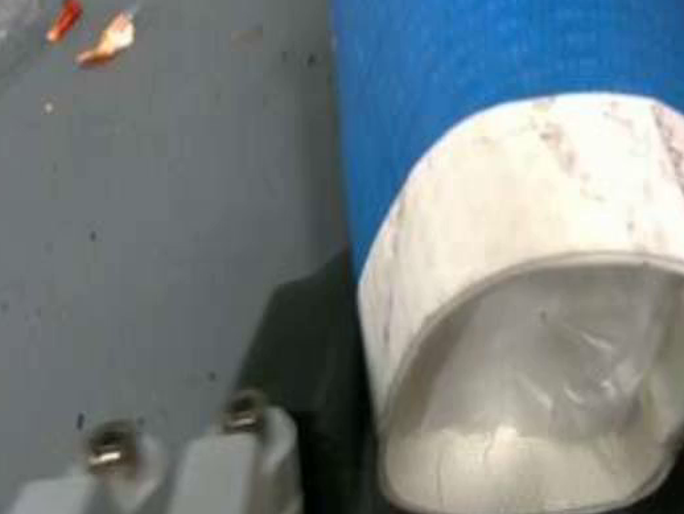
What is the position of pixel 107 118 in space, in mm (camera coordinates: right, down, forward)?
(-72, -33, 216)

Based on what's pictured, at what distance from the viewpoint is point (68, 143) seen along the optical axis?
21.2cm

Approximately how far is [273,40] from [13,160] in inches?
3.28

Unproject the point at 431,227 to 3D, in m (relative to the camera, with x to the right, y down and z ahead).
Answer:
(0.012, -0.003, 0.085)

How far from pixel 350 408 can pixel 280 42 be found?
14.5 centimetres

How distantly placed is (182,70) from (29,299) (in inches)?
3.00

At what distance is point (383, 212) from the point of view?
9.5 centimetres

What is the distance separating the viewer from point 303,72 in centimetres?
20.9

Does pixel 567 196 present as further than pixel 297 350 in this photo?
No

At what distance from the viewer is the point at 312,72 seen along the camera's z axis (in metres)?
0.21

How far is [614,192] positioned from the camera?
75 millimetres

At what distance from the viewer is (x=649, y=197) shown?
7.4cm

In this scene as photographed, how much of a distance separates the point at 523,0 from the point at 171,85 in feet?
0.51

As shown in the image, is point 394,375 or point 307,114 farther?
point 307,114

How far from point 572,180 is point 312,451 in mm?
46

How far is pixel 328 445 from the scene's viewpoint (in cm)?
9.2

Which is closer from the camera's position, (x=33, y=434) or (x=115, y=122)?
(x=33, y=434)

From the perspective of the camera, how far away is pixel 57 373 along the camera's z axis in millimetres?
161

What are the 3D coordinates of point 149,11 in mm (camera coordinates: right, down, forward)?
(-69, -68, 249)

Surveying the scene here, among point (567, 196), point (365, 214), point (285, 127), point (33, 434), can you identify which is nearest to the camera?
point (567, 196)

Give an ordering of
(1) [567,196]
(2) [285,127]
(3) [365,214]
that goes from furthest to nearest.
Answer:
(2) [285,127]
(3) [365,214]
(1) [567,196]

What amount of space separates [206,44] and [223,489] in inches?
6.85

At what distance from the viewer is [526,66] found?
0.08 meters
